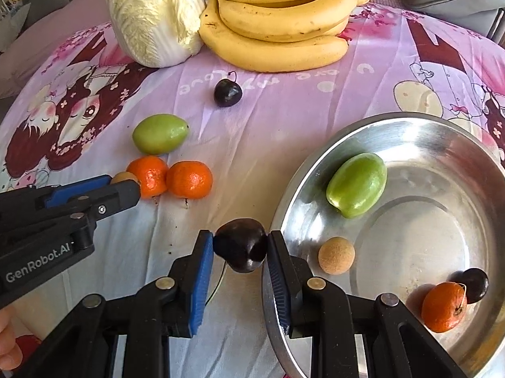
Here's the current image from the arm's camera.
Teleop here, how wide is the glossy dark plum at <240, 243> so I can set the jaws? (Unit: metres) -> 0.027
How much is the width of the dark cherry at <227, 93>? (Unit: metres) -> 0.028
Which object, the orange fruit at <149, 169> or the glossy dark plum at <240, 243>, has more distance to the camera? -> orange fruit
